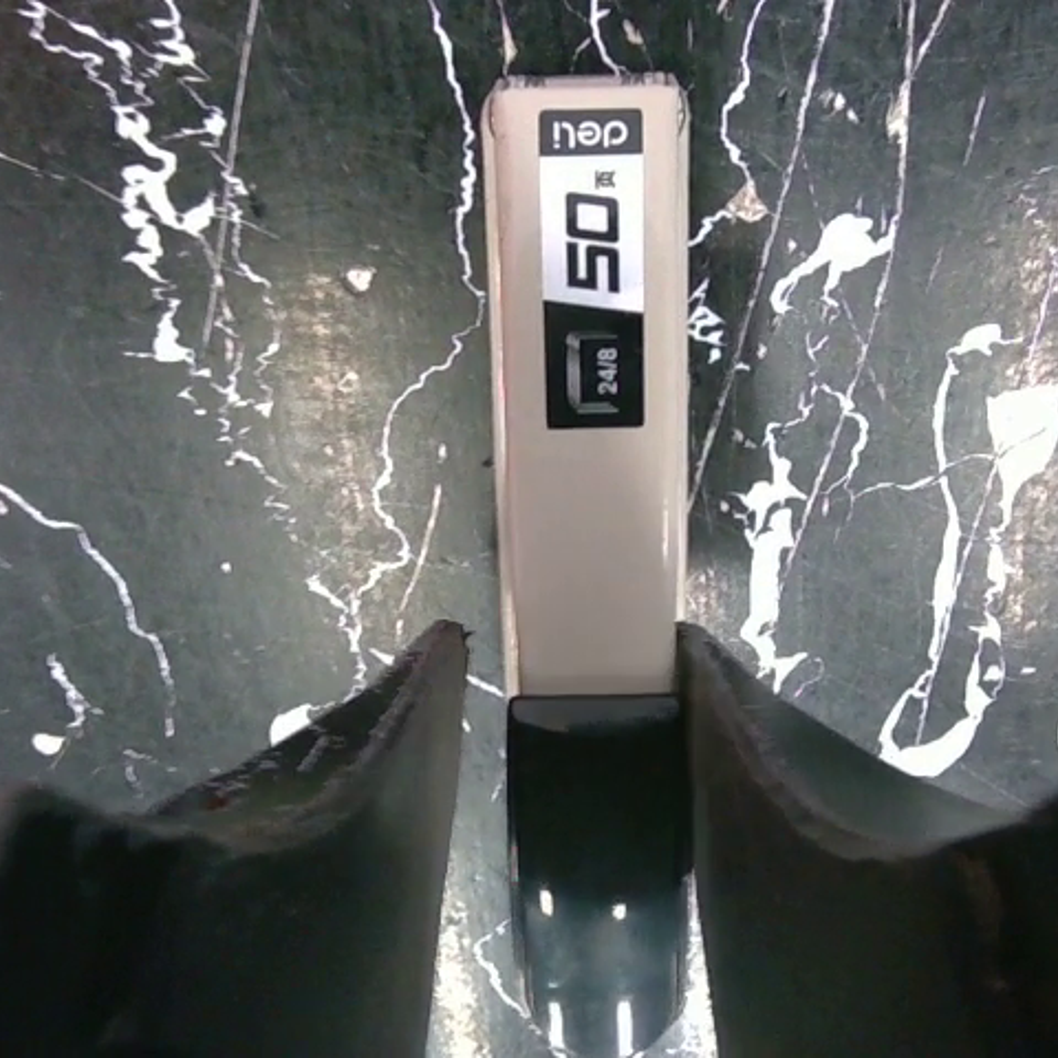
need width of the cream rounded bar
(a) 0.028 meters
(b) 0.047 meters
(a) 0.028 meters
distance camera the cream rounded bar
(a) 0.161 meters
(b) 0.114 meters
(b) 0.114 meters
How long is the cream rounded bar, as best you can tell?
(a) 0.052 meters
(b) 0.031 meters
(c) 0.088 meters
(c) 0.088 meters
